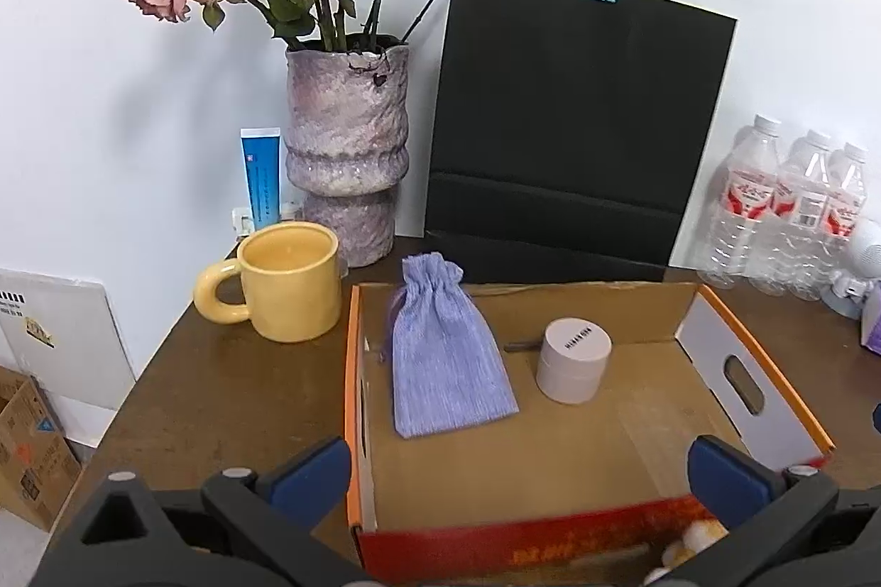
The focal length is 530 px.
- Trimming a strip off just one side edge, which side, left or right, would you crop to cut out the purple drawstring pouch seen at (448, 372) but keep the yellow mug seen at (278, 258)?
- Right
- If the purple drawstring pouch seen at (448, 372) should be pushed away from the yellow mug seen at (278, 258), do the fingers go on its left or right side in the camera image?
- Left
